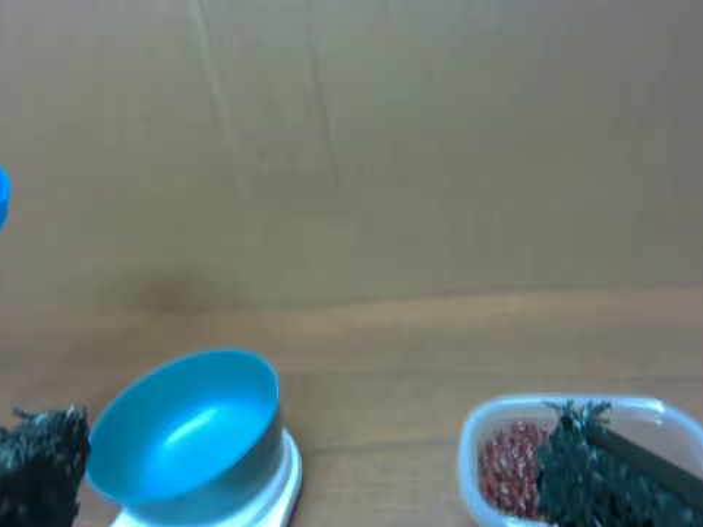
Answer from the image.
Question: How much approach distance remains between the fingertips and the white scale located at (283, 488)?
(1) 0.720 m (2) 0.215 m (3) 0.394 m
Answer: (2)

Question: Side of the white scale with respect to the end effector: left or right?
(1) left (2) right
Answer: (1)

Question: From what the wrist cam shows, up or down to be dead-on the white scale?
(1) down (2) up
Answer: (1)

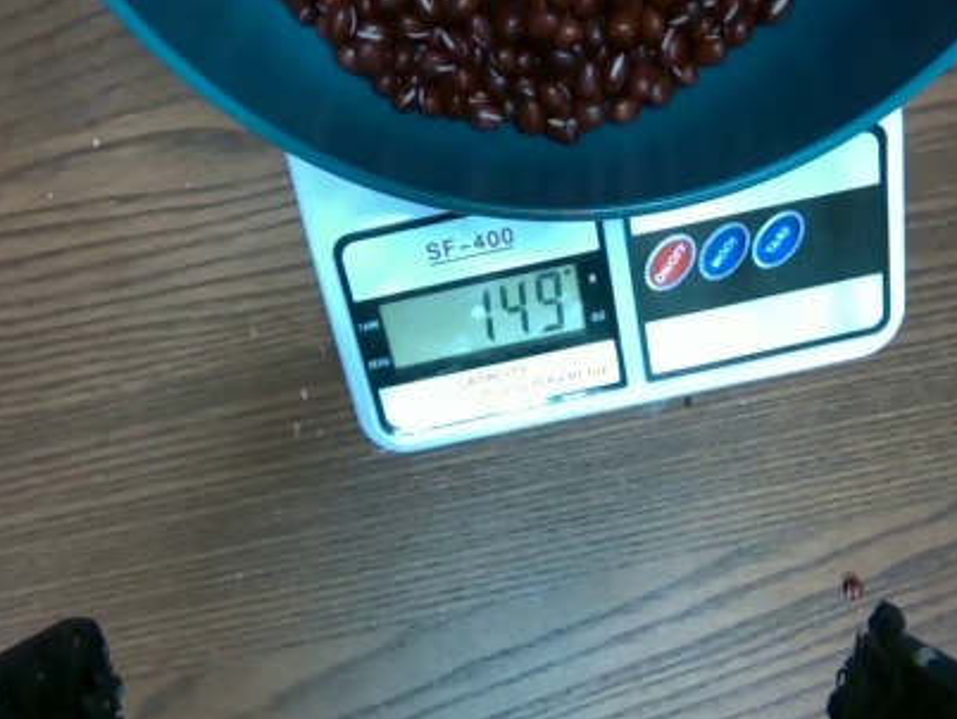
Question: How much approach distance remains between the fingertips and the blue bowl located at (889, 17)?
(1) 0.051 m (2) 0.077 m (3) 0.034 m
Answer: (2)

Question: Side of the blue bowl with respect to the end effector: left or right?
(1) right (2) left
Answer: (1)

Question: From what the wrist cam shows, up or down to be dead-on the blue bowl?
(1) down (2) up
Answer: (2)

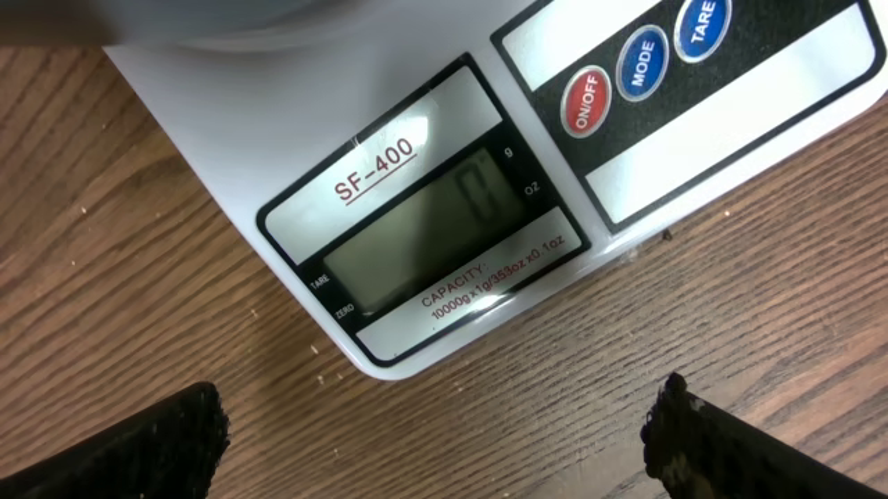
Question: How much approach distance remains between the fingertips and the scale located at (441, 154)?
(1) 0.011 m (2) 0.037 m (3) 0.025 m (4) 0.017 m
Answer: (2)

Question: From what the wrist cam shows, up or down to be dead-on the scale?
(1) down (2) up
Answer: (2)

